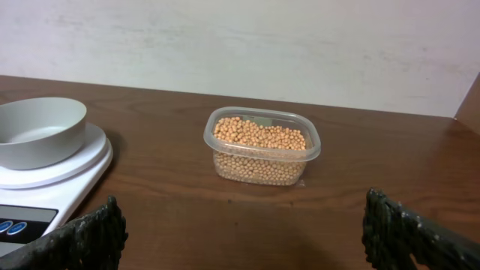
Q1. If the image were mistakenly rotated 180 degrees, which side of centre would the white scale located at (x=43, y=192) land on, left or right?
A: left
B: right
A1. B

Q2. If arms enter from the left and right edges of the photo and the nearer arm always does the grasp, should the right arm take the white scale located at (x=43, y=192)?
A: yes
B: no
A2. B

